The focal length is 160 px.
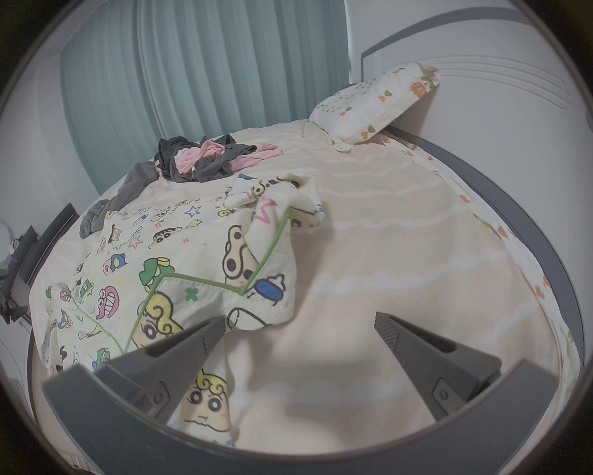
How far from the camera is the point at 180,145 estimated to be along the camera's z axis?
0.388m

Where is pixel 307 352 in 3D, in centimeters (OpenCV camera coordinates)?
(0.7, 7.6, 9.2)

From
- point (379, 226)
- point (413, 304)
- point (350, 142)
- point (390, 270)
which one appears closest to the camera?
point (413, 304)

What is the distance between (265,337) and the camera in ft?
0.333

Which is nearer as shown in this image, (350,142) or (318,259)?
(318,259)

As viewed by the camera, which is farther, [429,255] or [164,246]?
[164,246]

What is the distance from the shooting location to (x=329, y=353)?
90mm

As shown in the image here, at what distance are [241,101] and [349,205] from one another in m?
1.425

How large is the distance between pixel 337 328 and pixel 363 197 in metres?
0.188

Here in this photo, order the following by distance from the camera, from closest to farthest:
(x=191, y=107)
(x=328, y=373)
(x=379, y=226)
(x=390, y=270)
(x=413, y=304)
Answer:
1. (x=328, y=373)
2. (x=413, y=304)
3. (x=390, y=270)
4. (x=379, y=226)
5. (x=191, y=107)

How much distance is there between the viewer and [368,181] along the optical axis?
260mm

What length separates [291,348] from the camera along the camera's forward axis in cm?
9.5

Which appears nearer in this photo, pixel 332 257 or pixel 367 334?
pixel 367 334

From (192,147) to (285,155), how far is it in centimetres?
25.6

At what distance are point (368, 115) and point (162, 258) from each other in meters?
0.562

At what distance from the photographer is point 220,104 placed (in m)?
1.007

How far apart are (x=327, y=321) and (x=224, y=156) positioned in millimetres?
375

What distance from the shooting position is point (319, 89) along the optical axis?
103.6 centimetres

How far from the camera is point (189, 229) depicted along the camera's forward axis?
0.636 ft

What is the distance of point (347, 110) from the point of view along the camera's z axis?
0.395 metres

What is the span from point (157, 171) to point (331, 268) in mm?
692

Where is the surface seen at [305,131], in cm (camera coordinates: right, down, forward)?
(3.7, -43.7, 58.8)

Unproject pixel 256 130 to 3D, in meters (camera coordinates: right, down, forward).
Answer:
(-0.231, -0.626, 0.821)
